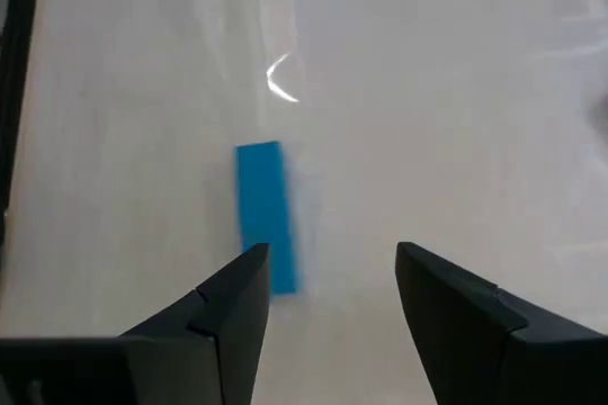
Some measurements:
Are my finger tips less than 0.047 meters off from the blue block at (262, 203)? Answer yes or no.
No.

